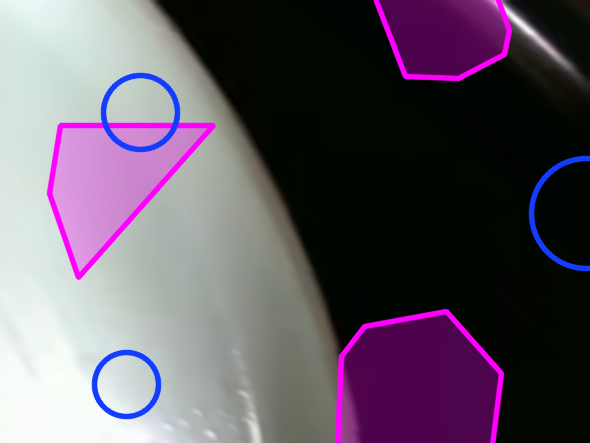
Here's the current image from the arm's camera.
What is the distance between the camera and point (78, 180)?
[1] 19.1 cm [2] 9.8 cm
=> 2
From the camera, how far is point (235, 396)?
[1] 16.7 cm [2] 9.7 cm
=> 2
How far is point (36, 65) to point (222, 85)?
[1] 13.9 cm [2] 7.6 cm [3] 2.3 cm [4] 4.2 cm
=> 3
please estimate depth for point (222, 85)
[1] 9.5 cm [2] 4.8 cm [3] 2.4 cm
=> 1
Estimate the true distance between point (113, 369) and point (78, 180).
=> 2.4 cm
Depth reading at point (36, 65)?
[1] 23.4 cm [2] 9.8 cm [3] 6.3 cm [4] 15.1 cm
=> 2
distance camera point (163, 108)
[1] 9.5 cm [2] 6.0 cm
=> 1
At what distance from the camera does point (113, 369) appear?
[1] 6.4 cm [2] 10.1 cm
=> 2
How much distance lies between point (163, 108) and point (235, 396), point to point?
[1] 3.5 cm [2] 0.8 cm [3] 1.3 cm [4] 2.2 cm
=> 1
